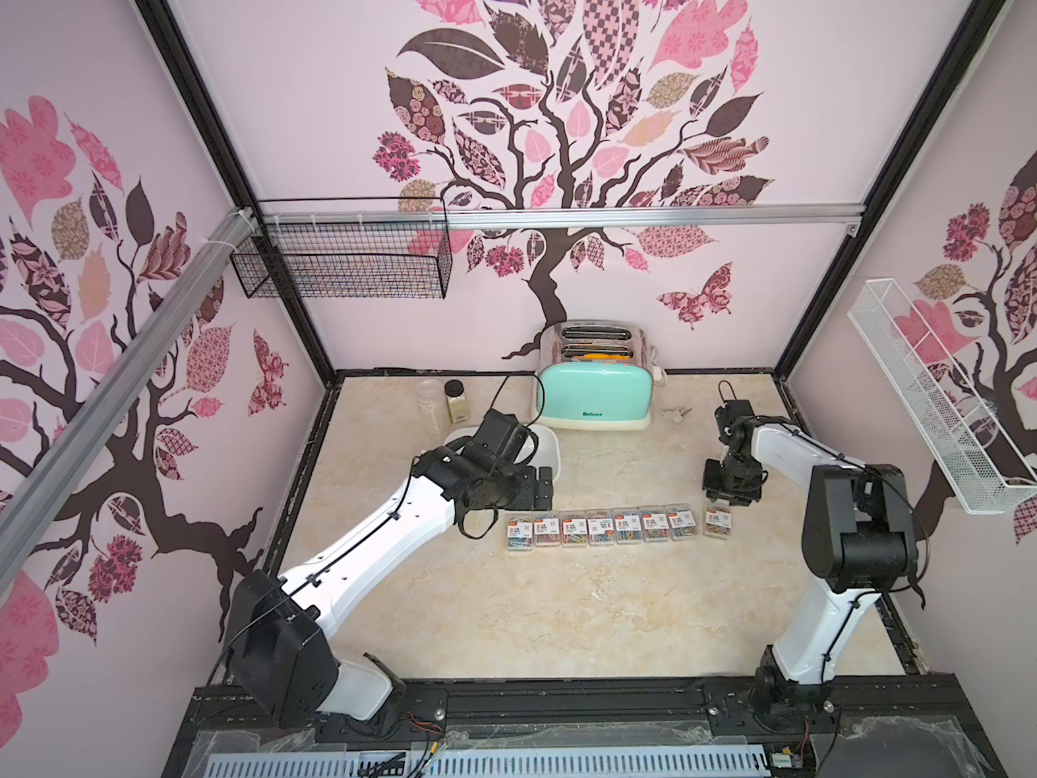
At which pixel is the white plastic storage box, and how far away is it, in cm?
(546, 453), 106.4 cm
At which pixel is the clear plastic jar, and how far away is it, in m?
(433, 408), 1.049 m
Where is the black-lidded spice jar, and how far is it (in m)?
(455, 392), 1.070 m
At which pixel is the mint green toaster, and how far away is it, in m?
(597, 374), 0.993 m
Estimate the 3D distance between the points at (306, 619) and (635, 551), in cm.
65.5
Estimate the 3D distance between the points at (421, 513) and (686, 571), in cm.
60.3
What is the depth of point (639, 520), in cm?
94.4
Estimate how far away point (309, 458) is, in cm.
113.5
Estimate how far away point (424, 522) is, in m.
0.51
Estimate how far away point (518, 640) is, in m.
0.83
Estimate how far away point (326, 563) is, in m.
0.45
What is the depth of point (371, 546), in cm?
47.6
